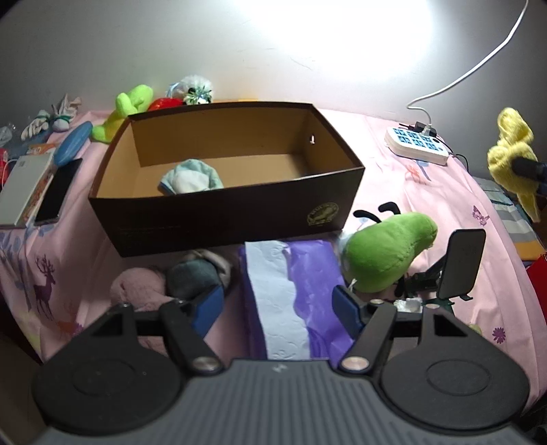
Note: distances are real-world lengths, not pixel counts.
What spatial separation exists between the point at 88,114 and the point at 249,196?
703 mm

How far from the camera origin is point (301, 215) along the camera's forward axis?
311 millimetres

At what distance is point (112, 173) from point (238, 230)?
19.4 centimetres

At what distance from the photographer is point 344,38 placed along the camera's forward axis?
50.2 cm

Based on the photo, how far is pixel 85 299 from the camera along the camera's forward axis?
0.25 meters

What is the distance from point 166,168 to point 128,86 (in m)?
0.38

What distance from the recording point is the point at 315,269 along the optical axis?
245 mm

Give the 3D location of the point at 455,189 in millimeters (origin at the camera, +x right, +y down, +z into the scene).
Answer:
(405, -90, 493)

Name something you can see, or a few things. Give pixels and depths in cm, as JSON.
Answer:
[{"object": "open brown cardboard box", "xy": [219, 219], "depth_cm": 27.5}]

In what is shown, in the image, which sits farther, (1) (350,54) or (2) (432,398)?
(1) (350,54)

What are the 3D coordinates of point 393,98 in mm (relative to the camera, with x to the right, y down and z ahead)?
(327, -382, 631)

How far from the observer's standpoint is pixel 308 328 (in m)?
0.20

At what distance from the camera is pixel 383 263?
0.26 m

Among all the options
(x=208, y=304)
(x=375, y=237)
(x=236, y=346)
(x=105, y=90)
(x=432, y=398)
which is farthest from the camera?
(x=105, y=90)

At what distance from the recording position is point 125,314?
0.251ft

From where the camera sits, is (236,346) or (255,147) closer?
(236,346)

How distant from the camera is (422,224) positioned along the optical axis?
0.28 metres

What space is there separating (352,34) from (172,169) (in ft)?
1.78
